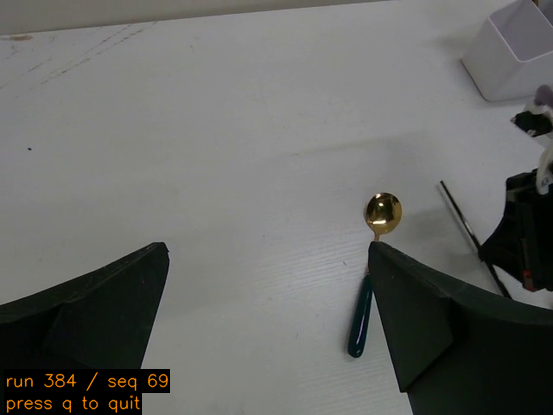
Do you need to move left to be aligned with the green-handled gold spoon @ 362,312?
No.
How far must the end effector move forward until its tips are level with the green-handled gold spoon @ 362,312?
5.3 cm.
